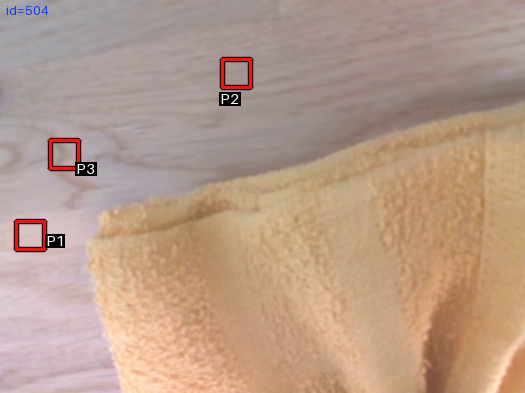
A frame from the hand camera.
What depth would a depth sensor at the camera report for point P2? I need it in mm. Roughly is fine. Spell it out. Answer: One hundred sixty-five millimetres
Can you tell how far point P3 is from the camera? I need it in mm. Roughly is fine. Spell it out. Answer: One hundred seventy-four millimetres
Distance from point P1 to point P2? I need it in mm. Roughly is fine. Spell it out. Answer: Ninety-four millimetres
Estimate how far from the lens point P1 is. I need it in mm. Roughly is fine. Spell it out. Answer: One hundred seventy-nine millimetres
